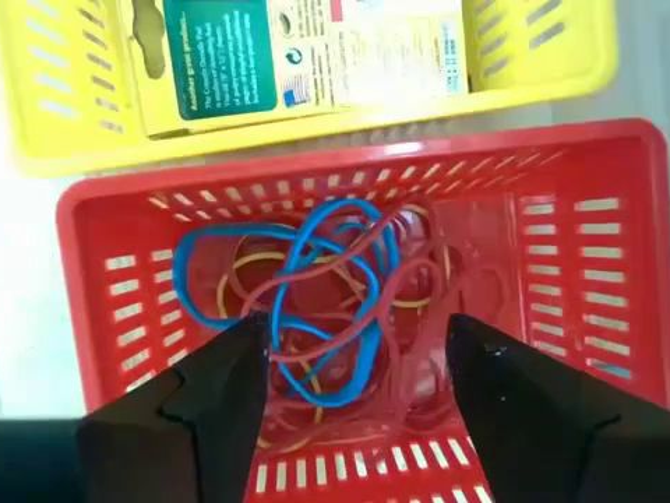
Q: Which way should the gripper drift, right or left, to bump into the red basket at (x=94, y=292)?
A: Left.
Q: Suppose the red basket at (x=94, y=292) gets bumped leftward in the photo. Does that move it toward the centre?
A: No.
